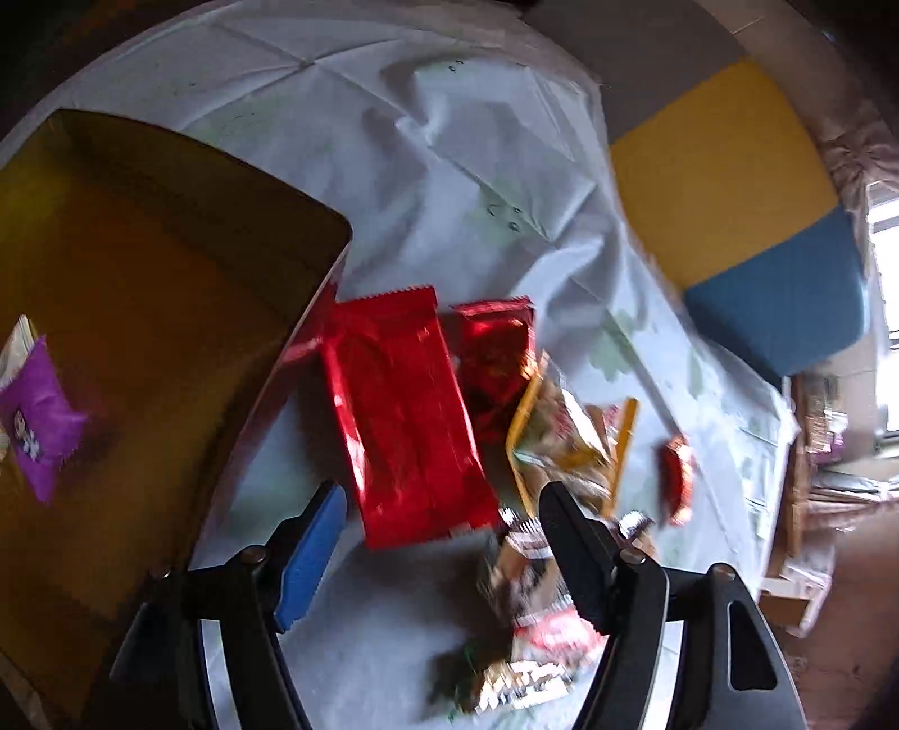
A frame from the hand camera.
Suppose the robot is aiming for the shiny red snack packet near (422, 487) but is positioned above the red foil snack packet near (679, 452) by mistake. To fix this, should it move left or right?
Left.
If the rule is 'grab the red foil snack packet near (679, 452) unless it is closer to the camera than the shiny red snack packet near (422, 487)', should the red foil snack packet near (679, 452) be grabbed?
Yes.
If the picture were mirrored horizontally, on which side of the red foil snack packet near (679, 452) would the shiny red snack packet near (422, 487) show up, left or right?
Right.
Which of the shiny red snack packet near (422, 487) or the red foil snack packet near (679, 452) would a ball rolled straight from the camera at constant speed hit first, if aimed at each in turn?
The shiny red snack packet.
